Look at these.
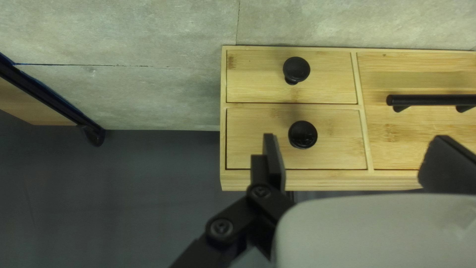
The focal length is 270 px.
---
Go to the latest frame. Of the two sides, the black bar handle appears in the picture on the right.
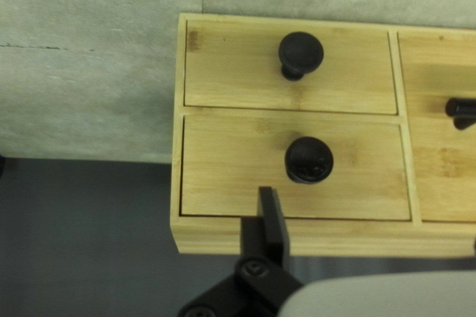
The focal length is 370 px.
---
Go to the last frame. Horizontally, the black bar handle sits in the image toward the right.
